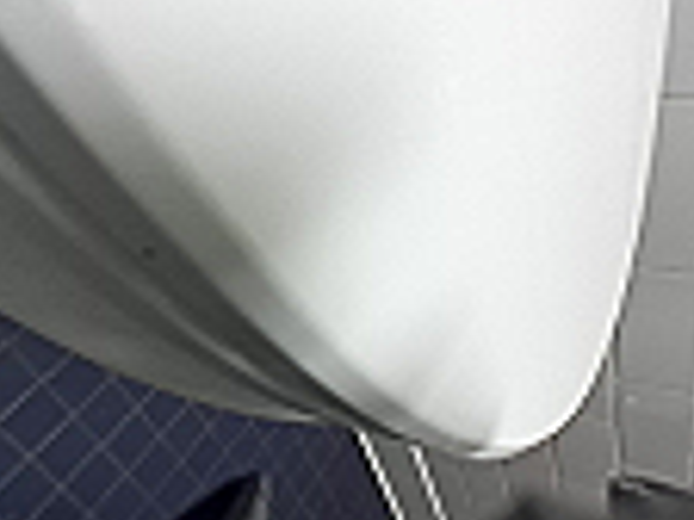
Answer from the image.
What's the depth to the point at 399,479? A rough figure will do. 111 cm
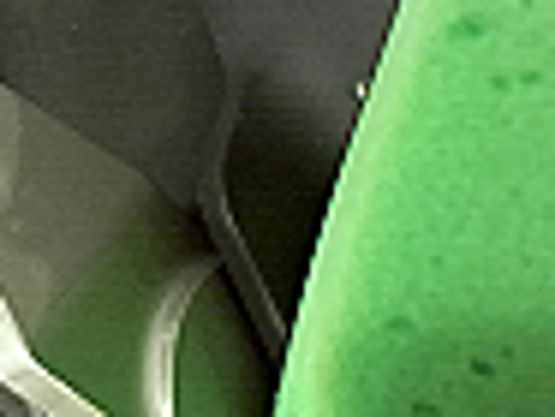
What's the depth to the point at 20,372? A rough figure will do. 12 cm
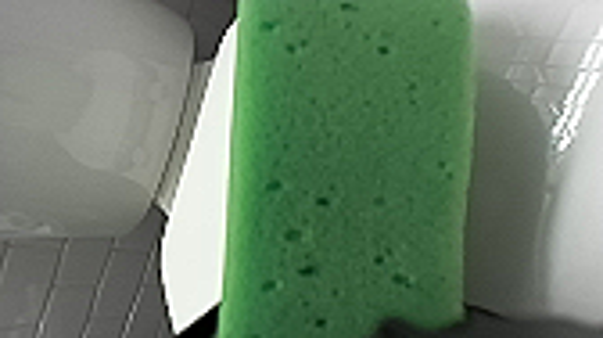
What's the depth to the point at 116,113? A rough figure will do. 38 cm
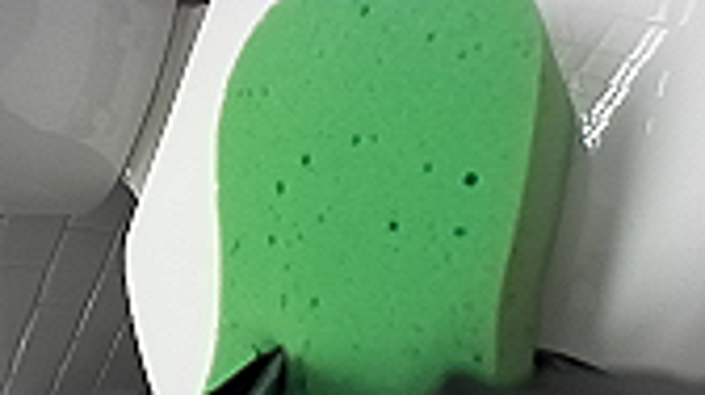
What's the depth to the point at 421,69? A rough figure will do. 10 cm
